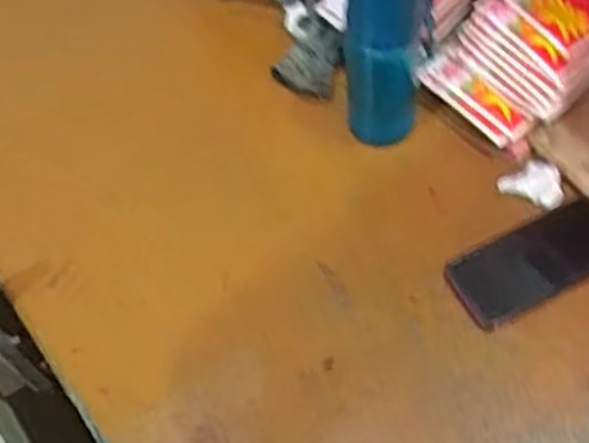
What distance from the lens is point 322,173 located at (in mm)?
862

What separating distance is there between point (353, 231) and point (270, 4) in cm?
33.2

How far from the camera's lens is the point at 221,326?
78.5 centimetres

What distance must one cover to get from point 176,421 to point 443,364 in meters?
0.24

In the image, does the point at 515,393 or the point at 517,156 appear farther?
the point at 517,156

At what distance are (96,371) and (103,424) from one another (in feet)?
0.19

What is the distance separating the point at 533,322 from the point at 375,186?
0.676ft

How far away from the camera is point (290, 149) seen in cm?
90.9

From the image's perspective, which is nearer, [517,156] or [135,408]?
[135,408]

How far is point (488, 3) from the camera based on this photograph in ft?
2.73

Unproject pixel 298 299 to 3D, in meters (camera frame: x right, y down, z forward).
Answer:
(0.004, 0.073, 0.785)

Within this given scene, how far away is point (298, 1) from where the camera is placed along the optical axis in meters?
0.97

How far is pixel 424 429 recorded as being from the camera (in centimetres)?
71.7

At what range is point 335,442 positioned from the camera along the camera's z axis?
0.72m

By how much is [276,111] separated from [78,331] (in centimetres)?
31.9

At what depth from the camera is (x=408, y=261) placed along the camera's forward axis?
0.79 metres

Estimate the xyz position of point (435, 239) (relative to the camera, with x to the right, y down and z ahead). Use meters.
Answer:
(0.136, 0.017, 0.804)

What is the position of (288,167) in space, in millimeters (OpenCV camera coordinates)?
(-6, -57, 898)

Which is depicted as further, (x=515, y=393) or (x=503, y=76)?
(x=503, y=76)

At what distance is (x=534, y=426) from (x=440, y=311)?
0.13m

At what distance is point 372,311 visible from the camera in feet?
2.54
